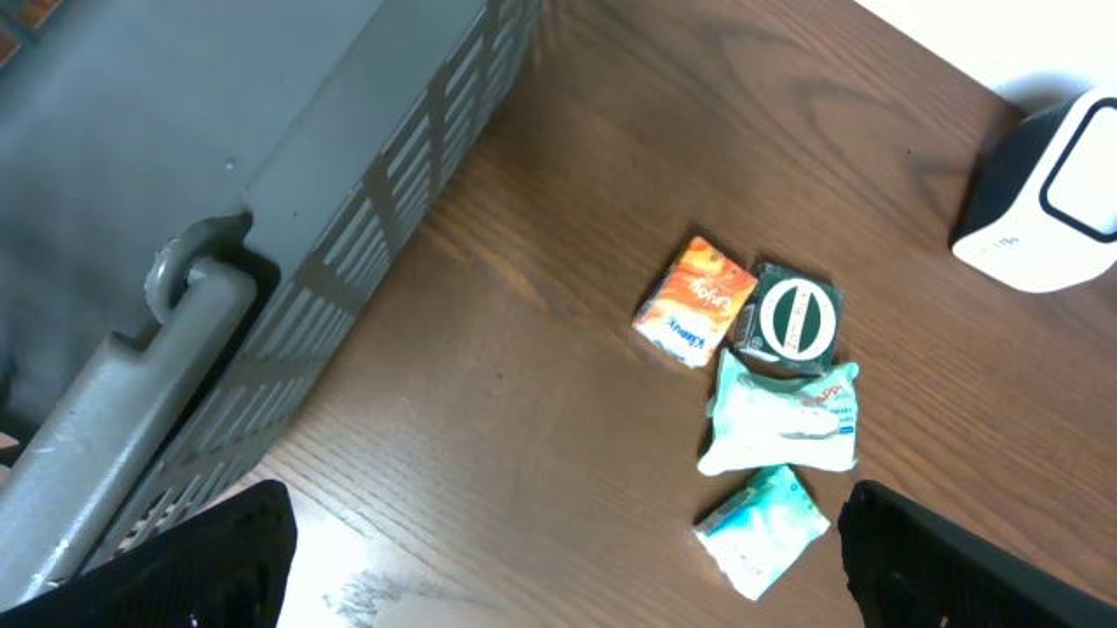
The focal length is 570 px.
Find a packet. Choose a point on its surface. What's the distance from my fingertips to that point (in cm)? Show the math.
Where the fingertips would meet: pixel (557, 515), depth ≈ 9.5 cm
Packet: pixel (765, 524), depth ≈ 35.7 cm
Forward = object depth - fingertip depth = 35.7 - 9.5 = 26.2 cm
Right of the fingertips ≈ 12.9 cm
Down from the fingertips ≈ 9.9 cm
Total distance = √(forward² + right² + down²) = √(26.2² + 12.9² + 9.9²) = 30.8 cm
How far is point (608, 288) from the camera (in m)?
0.39
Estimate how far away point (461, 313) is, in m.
0.37
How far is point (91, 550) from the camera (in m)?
0.09
